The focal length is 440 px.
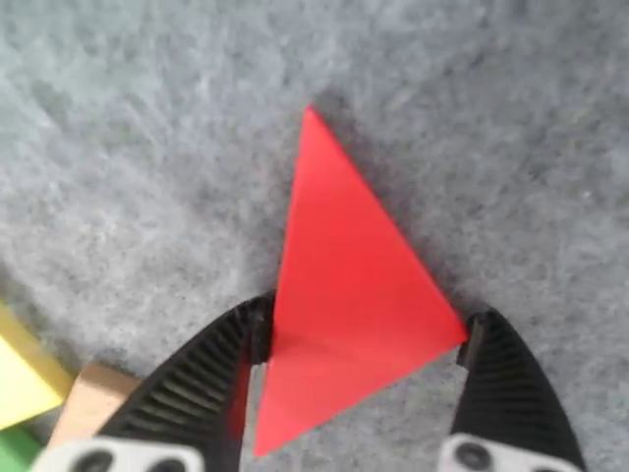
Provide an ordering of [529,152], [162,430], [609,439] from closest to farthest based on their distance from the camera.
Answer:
[162,430] < [529,152] < [609,439]

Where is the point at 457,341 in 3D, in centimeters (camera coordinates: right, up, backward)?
(3.3, -2.6, -11.0)

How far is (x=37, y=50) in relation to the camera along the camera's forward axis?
3.66 inches

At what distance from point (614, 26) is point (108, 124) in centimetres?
10.8

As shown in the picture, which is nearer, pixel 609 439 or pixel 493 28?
pixel 493 28

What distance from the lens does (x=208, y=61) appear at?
93mm

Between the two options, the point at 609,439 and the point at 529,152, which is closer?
the point at 529,152

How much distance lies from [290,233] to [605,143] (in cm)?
7.3

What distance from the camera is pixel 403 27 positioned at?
0.293 ft

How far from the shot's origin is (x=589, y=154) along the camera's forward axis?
3.92 inches

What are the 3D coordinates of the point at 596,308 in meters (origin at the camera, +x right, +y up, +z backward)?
(0.071, -0.019, -0.116)

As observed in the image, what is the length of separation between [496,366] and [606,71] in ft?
0.216

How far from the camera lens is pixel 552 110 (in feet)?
0.314

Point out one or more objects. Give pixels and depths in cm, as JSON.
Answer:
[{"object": "flat red wooden triangle", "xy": [339, 285], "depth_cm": 10.4}]

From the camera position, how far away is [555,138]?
98 mm

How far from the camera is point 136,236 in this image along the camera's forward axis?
0.111 metres

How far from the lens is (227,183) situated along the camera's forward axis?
0.104 m

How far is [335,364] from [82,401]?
7.2 centimetres
